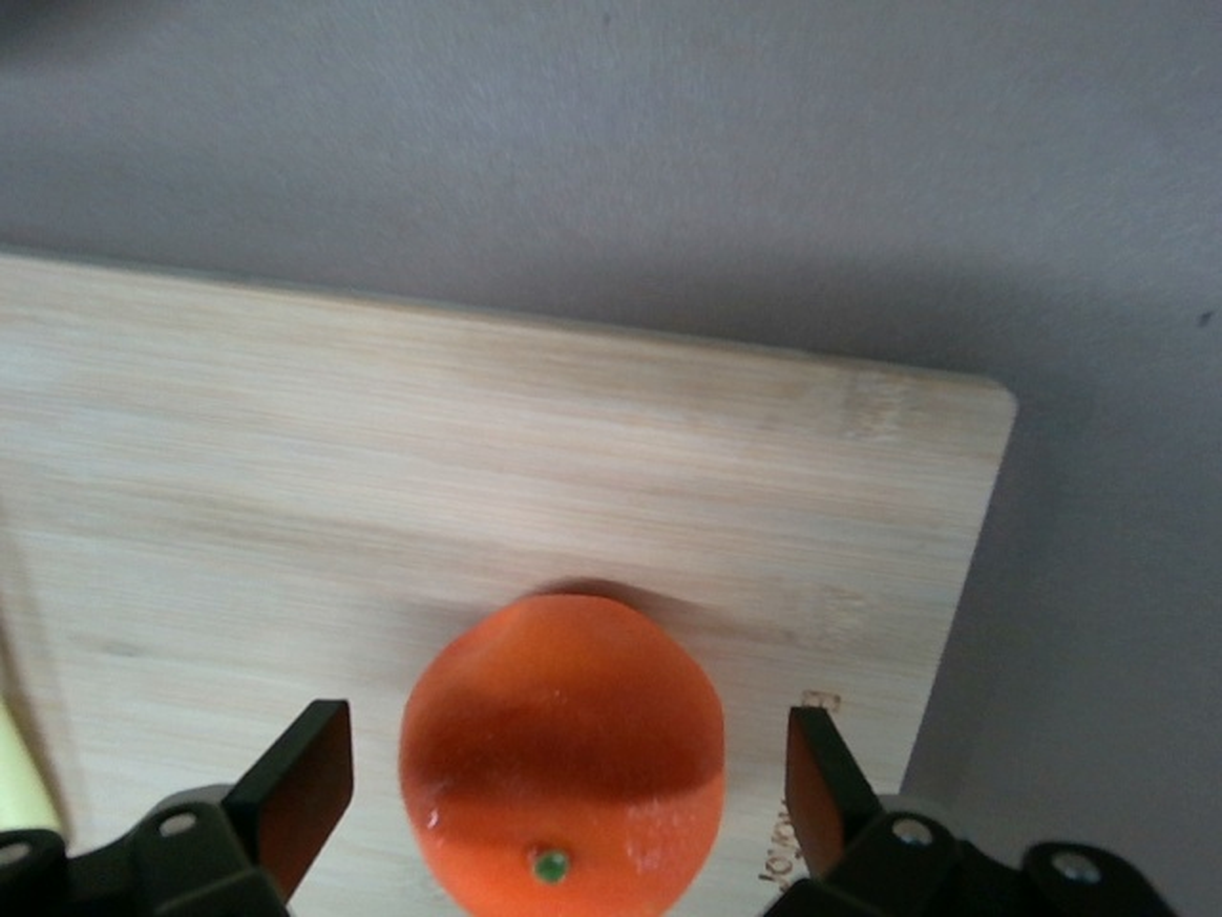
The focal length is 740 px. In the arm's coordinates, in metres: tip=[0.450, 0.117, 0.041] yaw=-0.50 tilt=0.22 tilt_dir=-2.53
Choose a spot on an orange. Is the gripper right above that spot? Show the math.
Orange: pixel (562, 749)
Going straight down, the gripper lands at: (570, 746)
Offset right in the picture ≈ 0.001 m
Offset up in the picture ≈ 0.011 m
Picture right, in the arm's axes = (cos(yaw), sin(yaw)) = (cos(-0.50), sin(-0.50)) = (0.878, -0.479)
Picture up, in the arm's axes = (-sin(yaw), cos(yaw)) = (0.479, 0.878)
Move = offset right · picture right + offset up · picture up = 0.001 · (0.878, -0.479) + 0.011 · (0.479, 0.878) = (0.006, 0.009) m
New position = tip + move = (0.450, 0.117) + (0.006, 0.009) = (0.456, 0.126) m
Length of the move = √(0.006² + 0.009²) = 0.011 m
Lined up (within 0.02 m)? 0.011 < 0.02, so yes
